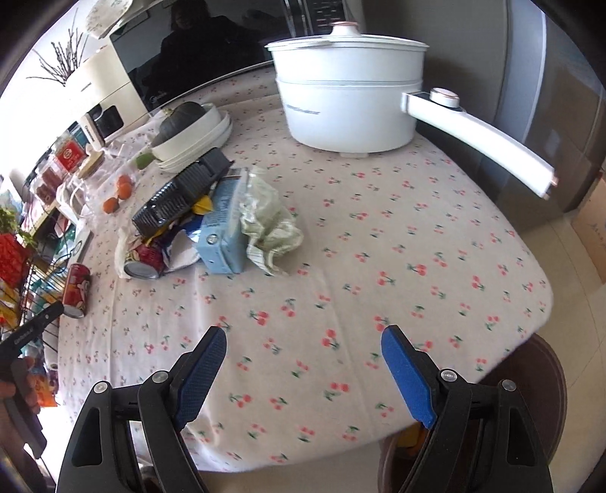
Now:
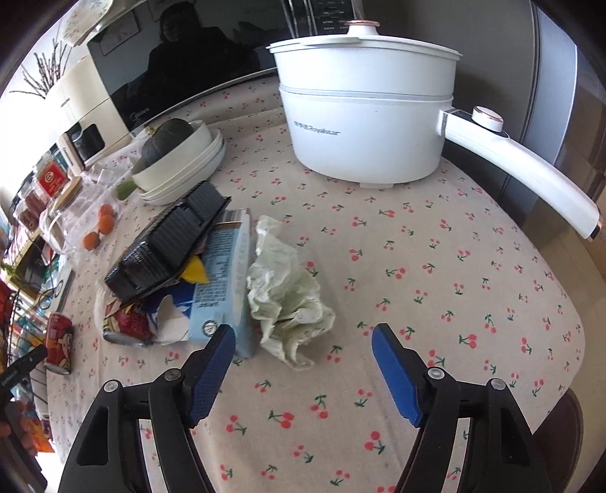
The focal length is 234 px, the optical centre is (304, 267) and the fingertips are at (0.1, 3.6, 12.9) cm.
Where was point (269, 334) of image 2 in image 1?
[253, 244]
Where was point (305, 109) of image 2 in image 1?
[294, 95]
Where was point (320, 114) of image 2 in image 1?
[306, 99]
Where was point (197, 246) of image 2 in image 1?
[207, 189]
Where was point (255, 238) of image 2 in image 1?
[248, 181]
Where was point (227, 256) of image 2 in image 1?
[228, 196]
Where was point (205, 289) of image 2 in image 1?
[211, 216]
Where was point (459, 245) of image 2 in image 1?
[417, 200]
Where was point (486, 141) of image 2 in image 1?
[444, 116]
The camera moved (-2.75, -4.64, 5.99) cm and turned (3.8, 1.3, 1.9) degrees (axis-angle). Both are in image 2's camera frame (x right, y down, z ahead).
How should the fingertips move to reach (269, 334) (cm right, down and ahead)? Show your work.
In image 1: (253, 244)
Lens distortion: small
Corrected for the turn = (253, 244) rotated by (-3.8, -1.3, -1.9) degrees = (247, 261)
Shift in y = 261 - 334 = -73 px
Pixels from centre = 261 - 267 = -6 px
Depth = (focal length * move down - pixels from centre * move ahead) / shift = (234 * (-4.64) - (-6) * 5.99) / (-73) = (-1085.76 - (-35.94)) / (-73) = -1049.82 / (-73) = 14.4 cm
Right of the camera: about -2.2 cm
Down from the camera: about 4.3 cm
Offset = (right, down, depth) - fingertips = (-2.2, 4.3, 14.4) - (0.1, 3.6, 12.9) = (-2.3, 0.7, 1.5) cm
Between the fingers? maybe
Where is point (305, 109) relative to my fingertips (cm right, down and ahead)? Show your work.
In image 1: (294, 95)
Lens distortion: too large to triangulate
Depth: about 20.5 cm
Right of the camera: about 0.1 cm
Down from the camera: about -16.6 cm
Offset = (right, down, depth) - fingertips = (0.1, -16.6, 20.5) - (0.1, 3.6, 12.9) = (0.0, -20.2, 7.6) cm
Between the fingers? no
